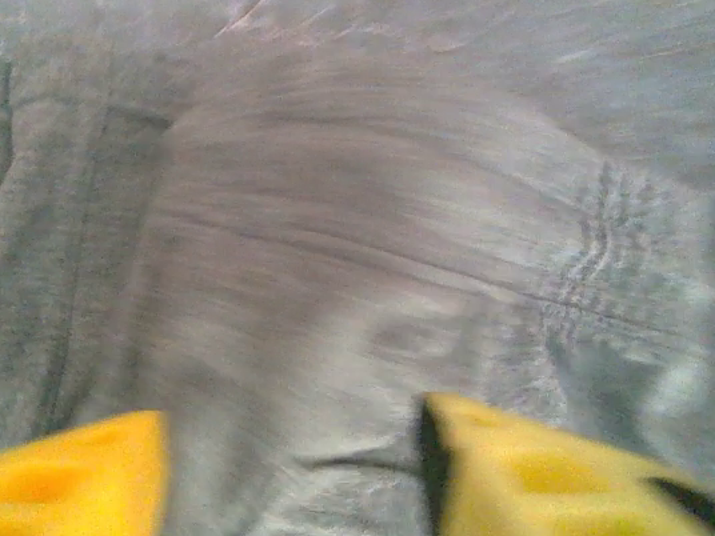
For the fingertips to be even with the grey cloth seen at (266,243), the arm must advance 4 in.
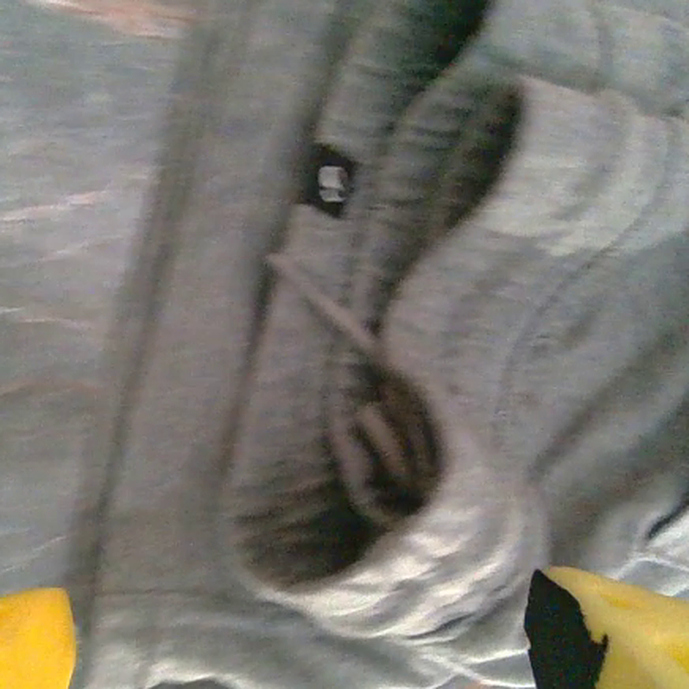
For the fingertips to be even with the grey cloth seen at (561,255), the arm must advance 4 in.
